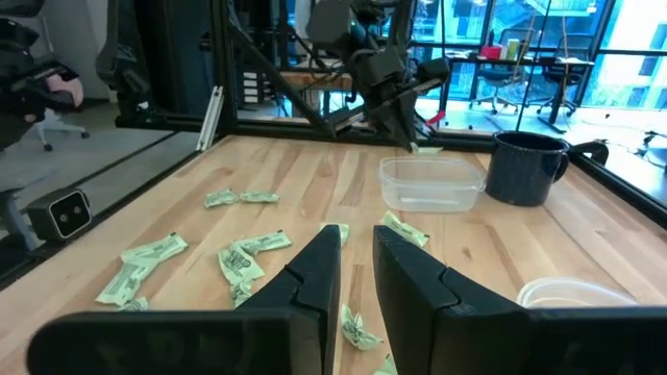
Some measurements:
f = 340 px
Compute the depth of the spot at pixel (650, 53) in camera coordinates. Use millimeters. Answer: 3577 mm
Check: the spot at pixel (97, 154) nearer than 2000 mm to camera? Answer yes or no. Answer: no
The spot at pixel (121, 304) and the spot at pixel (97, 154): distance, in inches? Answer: 131.2 in
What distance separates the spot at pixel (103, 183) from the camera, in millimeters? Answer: 2492 mm
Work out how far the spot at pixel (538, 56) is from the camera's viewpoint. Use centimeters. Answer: 358.9 cm
